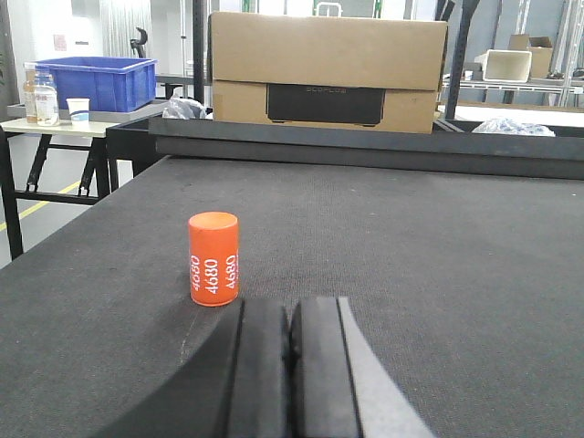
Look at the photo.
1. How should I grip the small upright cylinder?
Close the jaws gently around the middle of its sides and keep it upright as you lift.
2. What's the range from the camera to the orange cylinder located at (213, 258)? Reply in plain English.
The distance from the camera to the orange cylinder located at (213, 258) is 404 millimetres.
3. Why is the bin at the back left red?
The bin at the back left is actually blue, not red.
4. From the orange cylinder located at (213, 258), how far is the spot at pixel (349, 119)? Reply in plain English.
The distance of the orange cylinder located at (213, 258) from the spot at pixel (349, 119) is about 592 millimetres.
5. distance camera the spot at pixel (500, 418)
Reply in plain English.
From the lens, the spot at pixel (500, 418) is about 310 millimetres away.
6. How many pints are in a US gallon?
There are eight US pints in one US gallon.
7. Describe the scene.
An orange cylinder with printed numbers stands on a dark, flat work surface, with dark gripper fingers in the foreground. Behind it are a large cardboard box, a blue bin and a side table holding bottles and a cup. The area looks like a workshop or lab.
8. Calculate the distance from the spot at pixel (500, 418) to the spot at pixel (134, 114). Reply in plain English.
The spot at pixel (500, 418) and the spot at pixel (134, 114) sit about 1393 millimetres from each other.
